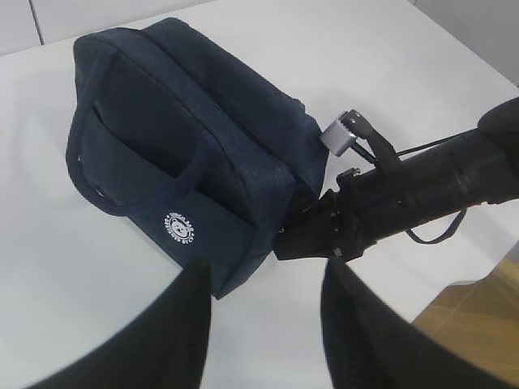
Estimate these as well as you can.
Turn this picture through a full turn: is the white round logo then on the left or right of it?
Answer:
left
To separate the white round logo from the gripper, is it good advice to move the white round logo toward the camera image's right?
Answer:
no
